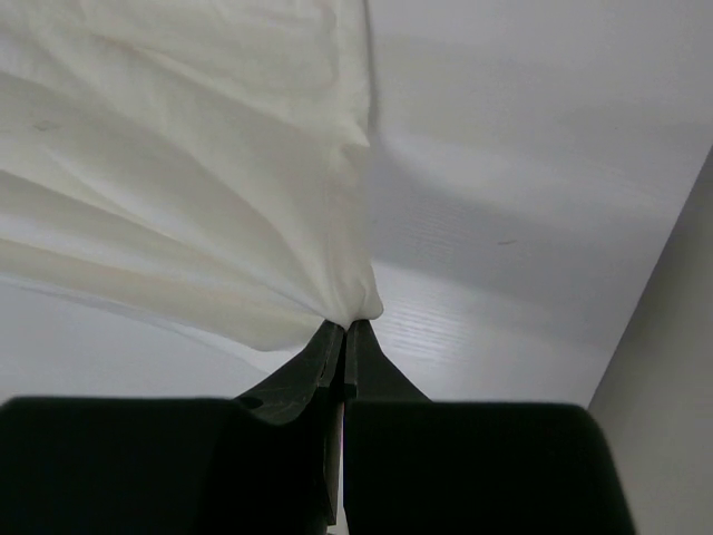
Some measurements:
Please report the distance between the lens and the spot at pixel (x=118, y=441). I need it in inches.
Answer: That's 1.2 in.
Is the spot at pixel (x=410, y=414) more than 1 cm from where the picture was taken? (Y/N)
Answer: Y
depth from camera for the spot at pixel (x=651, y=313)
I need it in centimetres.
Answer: It's 35.0 cm away.
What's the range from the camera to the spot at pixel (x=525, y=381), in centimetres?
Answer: Its depth is about 36.3 cm.
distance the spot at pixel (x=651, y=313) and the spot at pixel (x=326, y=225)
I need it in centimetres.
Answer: approx 26.9 cm
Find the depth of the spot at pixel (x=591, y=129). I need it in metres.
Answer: Around 0.299 m.
